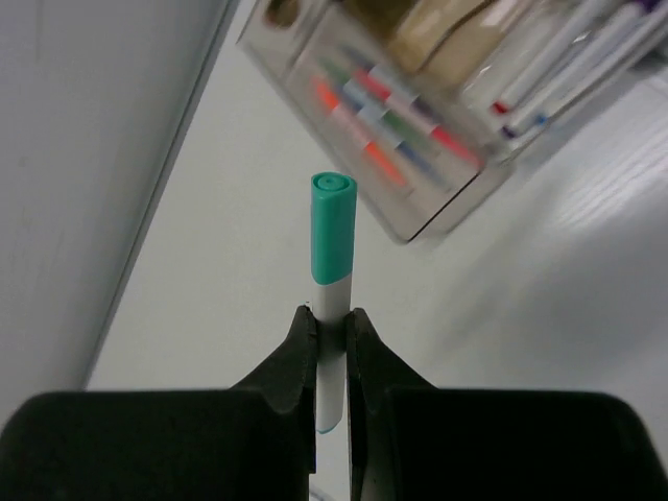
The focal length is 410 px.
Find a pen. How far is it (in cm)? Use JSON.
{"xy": [332, 190], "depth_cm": 10.5}
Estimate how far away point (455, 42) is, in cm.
29.4
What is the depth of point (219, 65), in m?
0.458
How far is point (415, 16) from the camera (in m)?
0.311
